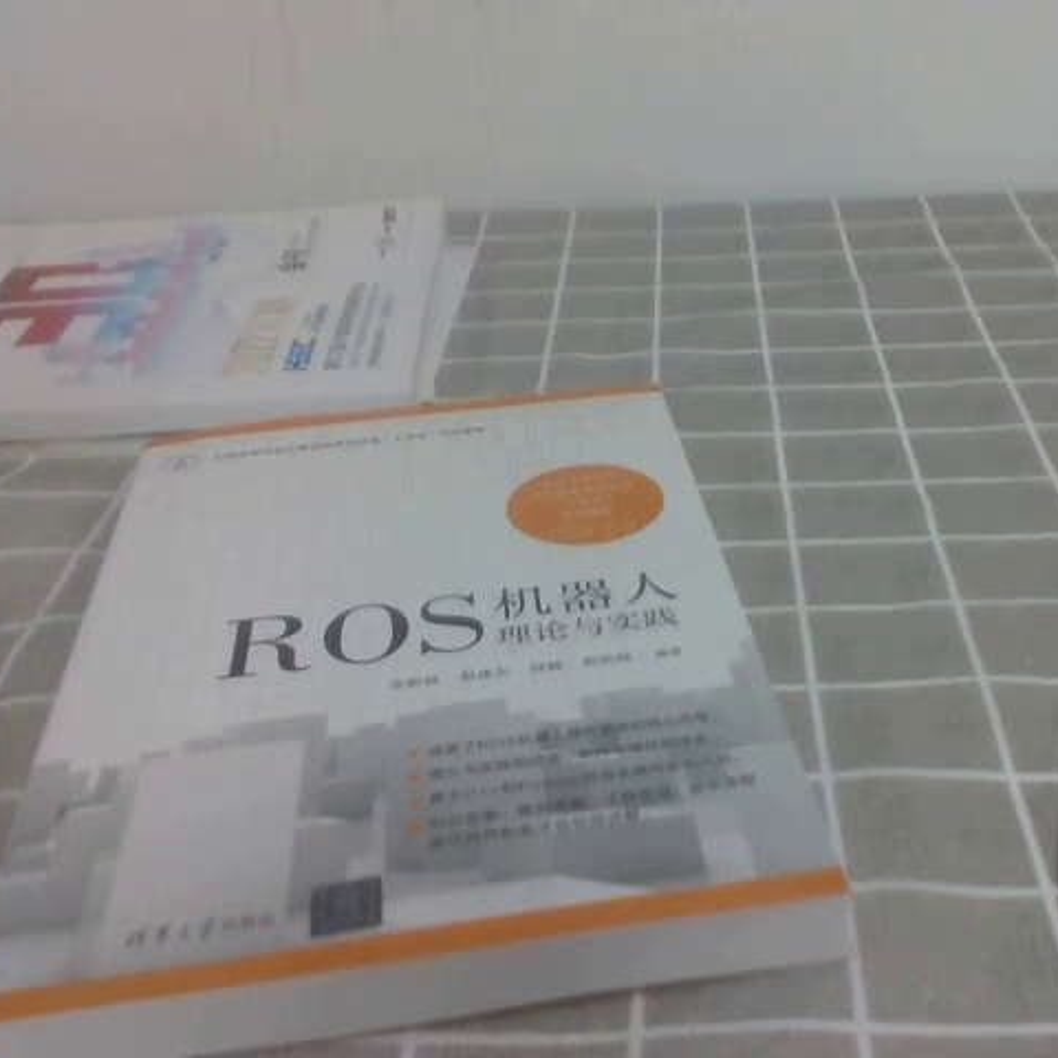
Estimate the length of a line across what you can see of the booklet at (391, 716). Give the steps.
Actual size ≈ 18.1 cm
Opposite edges: (35, 766), (762, 666)
Size in the image = sqrt((762 - 35)^2 + (766 - 666)^2) = 734 px
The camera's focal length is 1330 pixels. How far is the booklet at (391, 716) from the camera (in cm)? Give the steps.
Depth = focal length * actual size / size in the image = 1330 * 18.1 / 734 = 32.8 cm
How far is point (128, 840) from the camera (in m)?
0.304
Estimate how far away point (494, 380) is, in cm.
55.7
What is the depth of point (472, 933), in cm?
27.8
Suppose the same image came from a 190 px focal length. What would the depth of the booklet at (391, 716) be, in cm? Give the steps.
Depth = focal length * actual size / size in the image = 190 * 18.1 / 734 = 4.7 cm
